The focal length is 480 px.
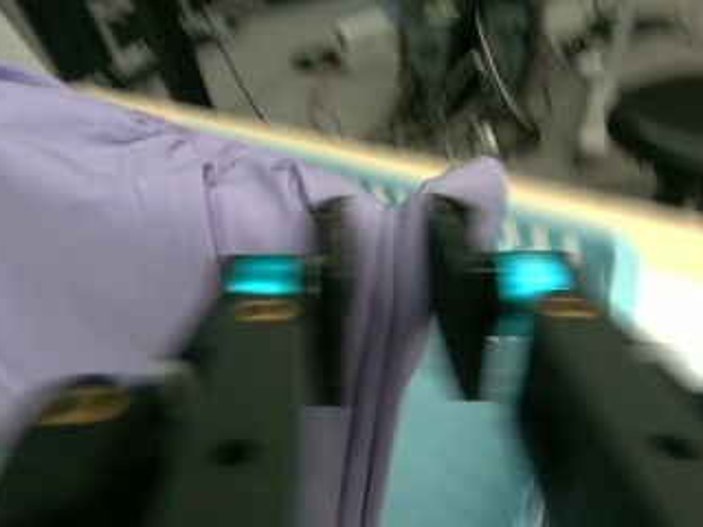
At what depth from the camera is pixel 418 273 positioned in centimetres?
9.9

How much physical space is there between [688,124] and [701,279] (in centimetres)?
53.8

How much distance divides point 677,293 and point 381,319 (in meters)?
0.24

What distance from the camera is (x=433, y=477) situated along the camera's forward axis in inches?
8.49

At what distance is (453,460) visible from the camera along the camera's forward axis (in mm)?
220

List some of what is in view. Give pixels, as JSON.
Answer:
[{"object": "basket wall", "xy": [587, 258]}, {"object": "cloth", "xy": [71, 220]}]

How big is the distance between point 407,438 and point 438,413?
19 millimetres

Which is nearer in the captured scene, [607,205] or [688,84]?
[607,205]

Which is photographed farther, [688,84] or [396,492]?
[688,84]

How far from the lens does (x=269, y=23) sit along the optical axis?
2.05 meters

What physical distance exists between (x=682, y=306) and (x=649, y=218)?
0.07m

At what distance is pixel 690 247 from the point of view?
28.0cm

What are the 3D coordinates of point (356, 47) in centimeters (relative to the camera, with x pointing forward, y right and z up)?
(164.6, 1.9, 74.8)

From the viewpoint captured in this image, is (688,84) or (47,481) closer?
(47,481)

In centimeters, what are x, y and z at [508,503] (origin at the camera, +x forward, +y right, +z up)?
(20.6, 6.8, -10.5)

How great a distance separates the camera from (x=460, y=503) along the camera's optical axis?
0.21 meters

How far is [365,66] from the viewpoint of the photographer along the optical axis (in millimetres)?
1696

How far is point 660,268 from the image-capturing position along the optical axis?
273mm
